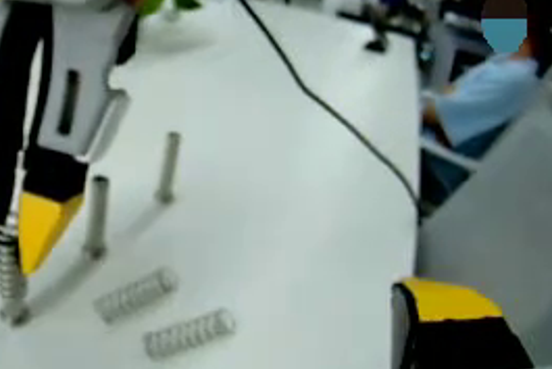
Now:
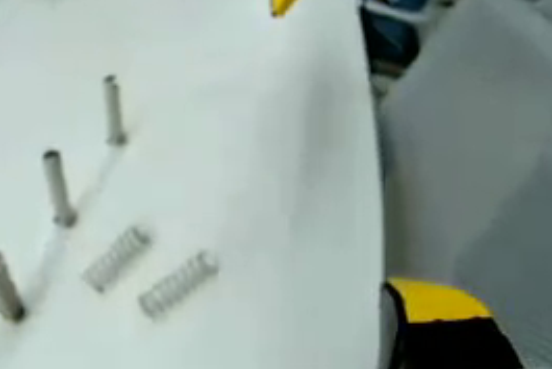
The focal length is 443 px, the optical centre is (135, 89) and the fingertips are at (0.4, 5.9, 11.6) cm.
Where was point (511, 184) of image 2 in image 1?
[545, 299]
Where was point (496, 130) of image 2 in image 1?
[531, 245]
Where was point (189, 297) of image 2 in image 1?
[198, 350]
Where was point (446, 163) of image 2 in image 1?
[478, 276]
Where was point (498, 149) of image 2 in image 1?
[530, 262]
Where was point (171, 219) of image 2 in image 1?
[197, 277]
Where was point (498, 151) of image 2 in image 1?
[530, 264]
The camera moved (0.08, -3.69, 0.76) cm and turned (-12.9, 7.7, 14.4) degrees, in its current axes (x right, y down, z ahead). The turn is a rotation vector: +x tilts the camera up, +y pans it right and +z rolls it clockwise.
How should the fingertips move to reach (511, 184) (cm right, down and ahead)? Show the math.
Match in image 1: (545, 299)
Lens distortion: too large to triangulate
Depth by eye ≈ 19.6 cm
Right of the camera ≈ 23.3 cm
Down from the camera ≈ 5.9 cm
From the fingertips = (right, down, depth) - fingertips = (23.3, 5.9, 19.6) - (0.4, 5.9, 11.6) = (22.9, 0.0, 8.0) cm
Between the fingers? no
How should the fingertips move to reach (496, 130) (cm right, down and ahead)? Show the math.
Match in image 1: (531, 245)
Lens distortion: too large to triangulate
Depth by eye ≈ 22.3 cm
Right of the camera ≈ 24.2 cm
Down from the camera ≈ 2.7 cm
From the fingertips = (right, down, depth) - fingertips = (24.2, 2.7, 22.3) - (0.4, 5.9, 11.6) = (23.8, -3.2, 10.7) cm
Between the fingers? no
